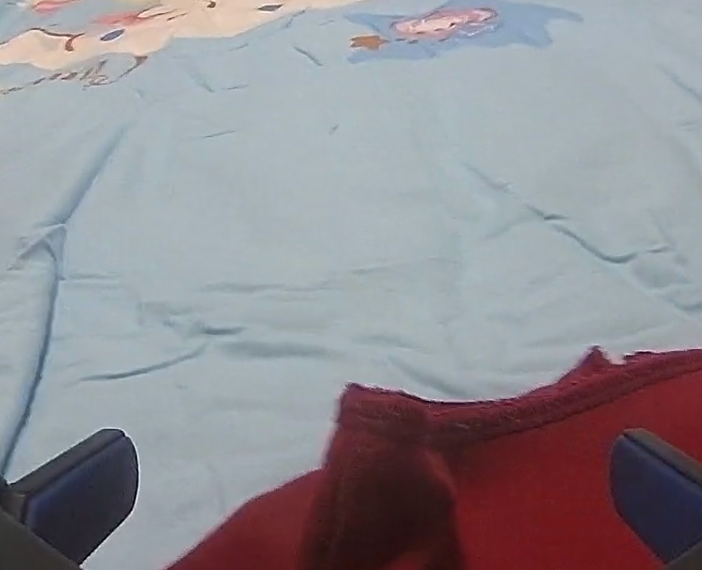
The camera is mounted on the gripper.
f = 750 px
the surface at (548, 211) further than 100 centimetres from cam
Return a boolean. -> False
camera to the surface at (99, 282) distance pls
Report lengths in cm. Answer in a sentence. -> The camera is separated from the surface at (99, 282) by 39.7 centimetres.
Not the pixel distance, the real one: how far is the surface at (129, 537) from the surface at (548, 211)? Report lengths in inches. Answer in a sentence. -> The actual distance between the surface at (129, 537) and the surface at (548, 211) is close to 10.9 inches.
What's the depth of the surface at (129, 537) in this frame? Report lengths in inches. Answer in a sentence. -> The surface at (129, 537) has a depth from the camera of 9.5 inches.
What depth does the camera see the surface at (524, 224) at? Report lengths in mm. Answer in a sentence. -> The range from the camera to the surface at (524, 224) is 399 millimetres.
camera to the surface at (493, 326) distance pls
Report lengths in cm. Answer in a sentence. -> The camera sees the surface at (493, 326) at a depth of 33.0 centimetres.
